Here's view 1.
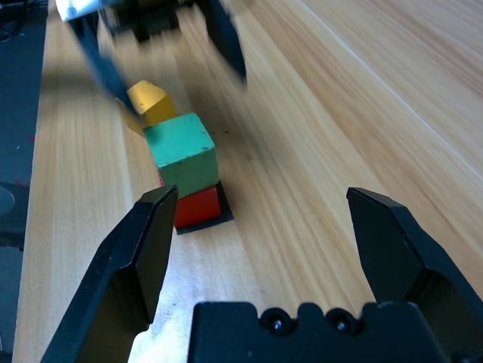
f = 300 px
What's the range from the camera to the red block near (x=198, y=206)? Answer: About 23.7cm
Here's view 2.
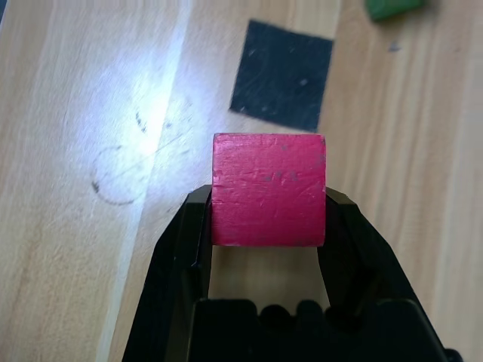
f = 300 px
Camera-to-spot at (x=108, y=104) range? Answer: About 15.9cm
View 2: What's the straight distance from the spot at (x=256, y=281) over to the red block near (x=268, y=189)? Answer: About 6.8cm
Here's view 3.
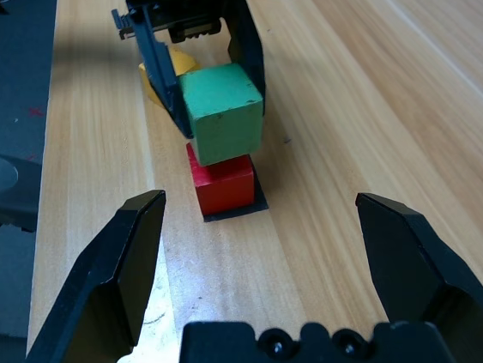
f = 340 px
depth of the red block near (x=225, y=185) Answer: About 23.0cm
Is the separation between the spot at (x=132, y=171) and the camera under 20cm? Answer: No
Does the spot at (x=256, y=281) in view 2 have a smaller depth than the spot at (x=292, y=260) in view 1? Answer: Yes
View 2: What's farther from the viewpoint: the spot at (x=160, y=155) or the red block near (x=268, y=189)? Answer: The spot at (x=160, y=155)
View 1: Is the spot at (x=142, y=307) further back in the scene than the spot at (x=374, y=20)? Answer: No
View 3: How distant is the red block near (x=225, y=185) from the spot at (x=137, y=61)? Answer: About 21.3cm
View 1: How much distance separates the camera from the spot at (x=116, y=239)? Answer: About 8.7cm
